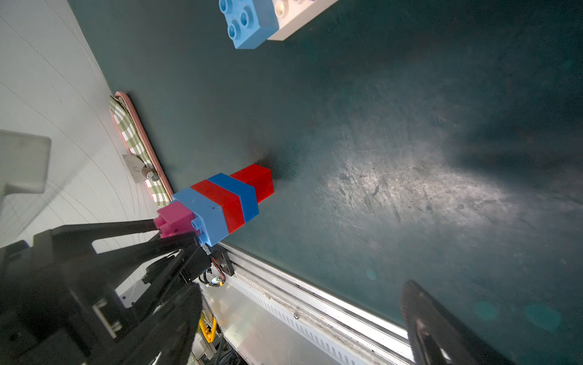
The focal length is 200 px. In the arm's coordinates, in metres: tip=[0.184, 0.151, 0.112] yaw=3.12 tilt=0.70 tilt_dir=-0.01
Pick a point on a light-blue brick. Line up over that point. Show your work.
Light-blue brick: pixel (249, 22)
Spot straight below the gripper: (380, 197)
Gap right in the picture ≈ -0.091 m
Gap up in the picture ≈ 0.113 m
Picture right, in the arm's axes = (cos(yaw), sin(yaw)) = (cos(3.12), sin(3.12)) = (-1.000, 0.022)
Picture up, in the arm's axes = (-sin(yaw), cos(yaw)) = (-0.022, -1.000)
Move = gap right * picture right + gap up * picture up = -0.091 * (-1.000, 0.022) + 0.113 * (-0.022, -1.000) = (0.089, -0.115) m
New position = tip + move = (0.184, 0.151) + (0.089, -0.115) = (0.273, 0.036) m
Length of the move = sqrt(0.089^2 + (-0.115)^2) = 0.145 m
Lined up before the move (within 0.02 m)? 0.145 >= 0.02, so no
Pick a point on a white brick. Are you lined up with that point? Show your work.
White brick: pixel (299, 22)
Spot straight below the gripper: (380, 197)
Gap right in the picture ≈ -0.075 m
Gap up in the picture ≈ 0.115 m
Picture right, in the arm's axes = (cos(yaw), sin(yaw)) = (cos(3.12), sin(3.12)) = (-1.000, 0.022)
Picture up, in the arm's axes = (-sin(yaw), cos(yaw)) = (-0.022, -1.000)
Move = gap right * picture right + gap up * picture up = -0.075 * (-1.000, 0.022) + 0.115 * (-0.022, -1.000) = (0.072, -0.117) m
New position = tip + move = (0.184, 0.151) + (0.072, -0.117) = (0.256, 0.034) m
Length of the move = sqrt(0.072^2 + (-0.117)^2) = 0.137 m
Lined up (within 0.02 m)? 0.137 >= 0.02, so no
